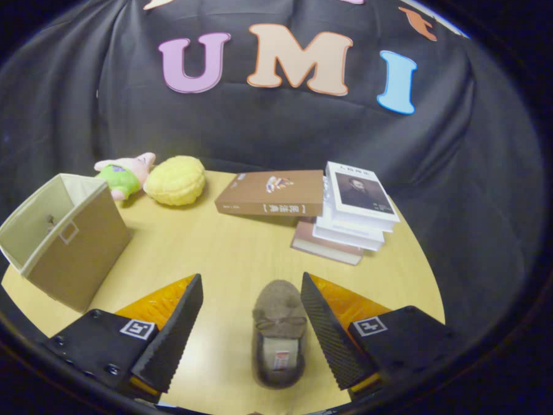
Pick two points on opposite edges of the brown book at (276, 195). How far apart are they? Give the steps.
Physical span ≈ 26.1 cm
Edges: (219, 195), (323, 195)
Span in pixels = 323 - 219 = 104 px
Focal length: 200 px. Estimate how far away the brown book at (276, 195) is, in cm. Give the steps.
Distance from the camera = focal length × physical span / span in pixels = 200 × 26.1 / 104 = 50.2 cm
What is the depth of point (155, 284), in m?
0.328
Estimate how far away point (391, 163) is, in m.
0.658
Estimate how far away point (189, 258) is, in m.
0.392
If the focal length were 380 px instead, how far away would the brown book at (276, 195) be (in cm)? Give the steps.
Distance from the camera = focal length × physical span / span in pixels = 380 × 26.1 / 104 = 95.4 cm
